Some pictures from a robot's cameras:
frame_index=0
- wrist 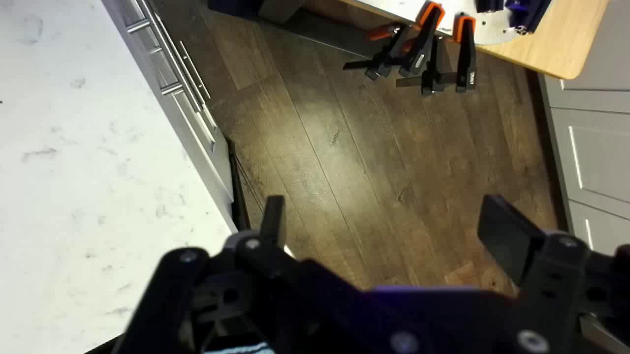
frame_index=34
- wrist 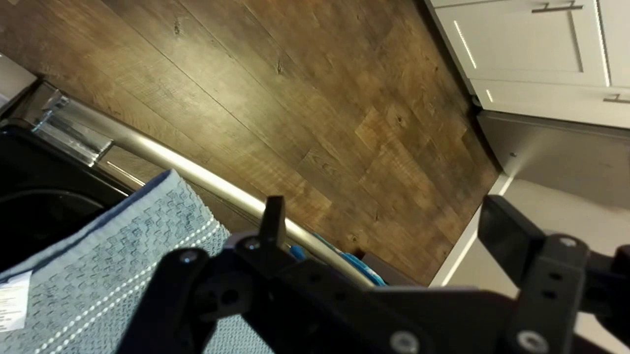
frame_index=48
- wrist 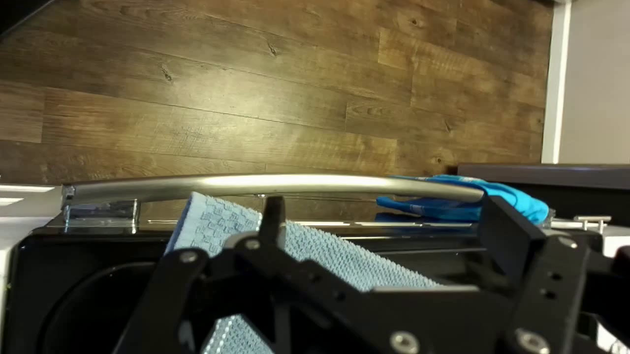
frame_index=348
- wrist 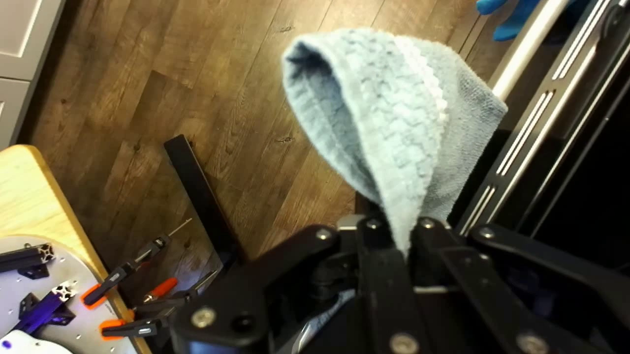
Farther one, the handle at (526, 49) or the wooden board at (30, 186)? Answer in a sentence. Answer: Of the pair the handle at (526, 49) and the wooden board at (30, 186), the one farther out is the wooden board.
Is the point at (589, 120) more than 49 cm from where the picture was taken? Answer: no
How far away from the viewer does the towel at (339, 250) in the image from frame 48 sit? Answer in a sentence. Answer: The range from the camera to the towel at (339, 250) in the image from frame 48 is 33.2 cm.
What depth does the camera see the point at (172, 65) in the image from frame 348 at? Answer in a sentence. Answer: The point at (172, 65) in the image from frame 348 has a depth from the camera of 123.3 cm.
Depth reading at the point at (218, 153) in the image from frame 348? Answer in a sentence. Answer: From where the picture was taken, the point at (218, 153) in the image from frame 348 is about 125.7 cm away.
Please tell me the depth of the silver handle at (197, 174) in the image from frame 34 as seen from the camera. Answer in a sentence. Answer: The silver handle at (197, 174) in the image from frame 34 lies at roughly 38.0 cm from the camera.
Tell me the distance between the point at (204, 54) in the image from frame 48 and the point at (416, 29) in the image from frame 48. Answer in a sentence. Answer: From the point at (204, 54) in the image from frame 48 to the point at (416, 29) in the image from frame 48 it is 97.2 cm.
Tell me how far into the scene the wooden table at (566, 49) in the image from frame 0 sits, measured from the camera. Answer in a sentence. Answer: As far as I can tell, the wooden table at (566, 49) in the image from frame 0 is 62.6 cm from the camera.
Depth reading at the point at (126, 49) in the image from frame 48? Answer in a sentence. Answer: The distance from the camera to the point at (126, 49) in the image from frame 48 is 104.1 cm.
